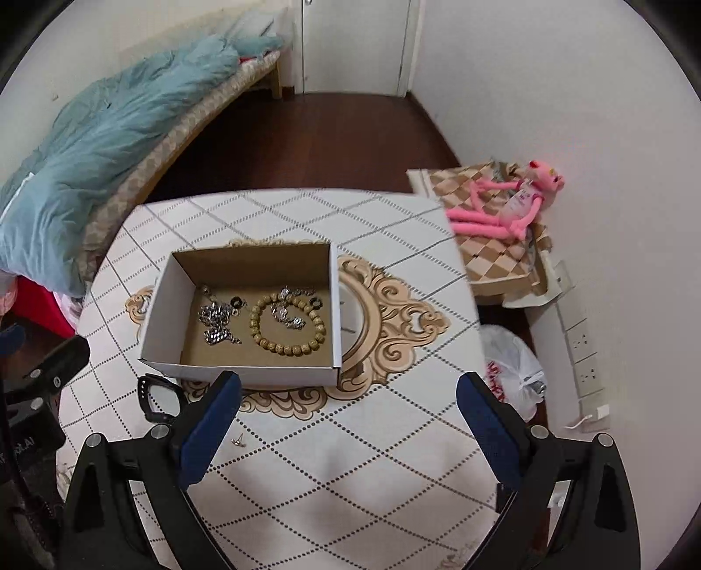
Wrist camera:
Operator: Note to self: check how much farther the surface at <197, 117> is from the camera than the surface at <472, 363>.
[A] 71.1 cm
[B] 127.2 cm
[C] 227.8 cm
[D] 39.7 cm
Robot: D
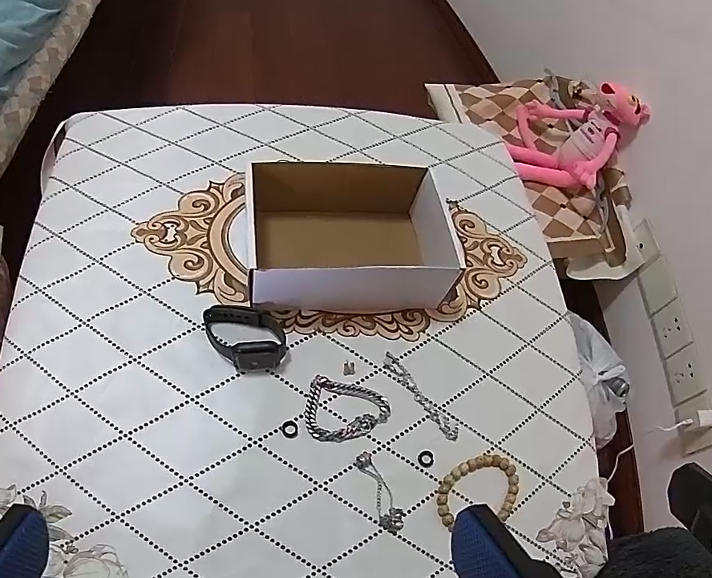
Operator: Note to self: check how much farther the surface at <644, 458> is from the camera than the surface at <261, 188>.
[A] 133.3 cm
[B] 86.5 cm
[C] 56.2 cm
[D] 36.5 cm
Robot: D
